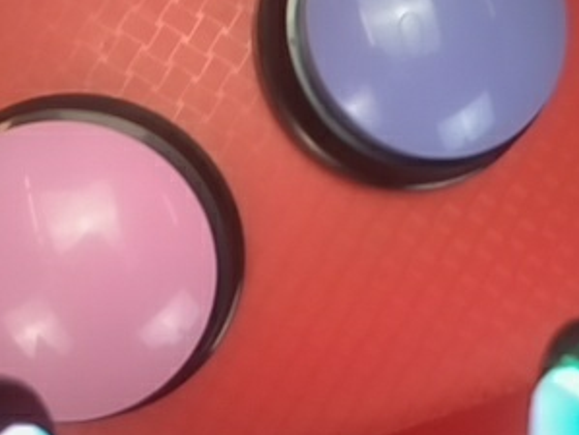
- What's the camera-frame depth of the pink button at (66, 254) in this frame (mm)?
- 147mm
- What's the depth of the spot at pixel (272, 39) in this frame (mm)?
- 168mm
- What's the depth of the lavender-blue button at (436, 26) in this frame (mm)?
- 157mm
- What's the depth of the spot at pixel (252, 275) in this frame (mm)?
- 186mm
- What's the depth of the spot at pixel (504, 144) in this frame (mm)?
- 162mm
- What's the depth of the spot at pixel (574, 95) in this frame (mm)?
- 201mm
